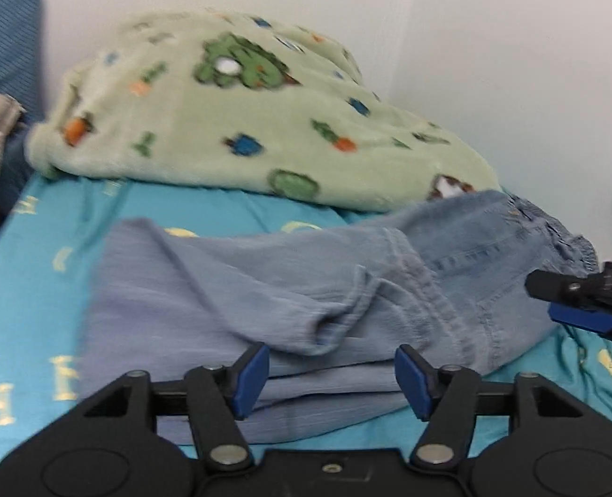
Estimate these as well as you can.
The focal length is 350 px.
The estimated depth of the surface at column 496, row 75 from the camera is 73.0 cm.
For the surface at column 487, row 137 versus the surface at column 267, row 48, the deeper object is the surface at column 487, row 137.
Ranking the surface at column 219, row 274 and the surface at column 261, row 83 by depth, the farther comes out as the surface at column 261, row 83.
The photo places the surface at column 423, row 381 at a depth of 10.1 cm.
